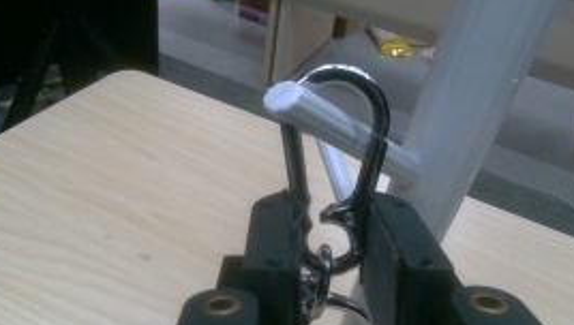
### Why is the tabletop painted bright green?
The tabletop isn't green; it is a light wood color.

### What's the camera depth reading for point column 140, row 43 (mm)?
Its depth is about 1319 mm.

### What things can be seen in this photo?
A black gripper, a shiny metal hook, a pale post with a rod sticking out, a light wooden table, and a yellow item in the background.

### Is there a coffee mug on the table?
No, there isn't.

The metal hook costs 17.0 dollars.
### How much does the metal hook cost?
17.0 dollars

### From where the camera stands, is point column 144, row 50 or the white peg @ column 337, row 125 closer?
The white peg @ column 337, row 125 sits closer.

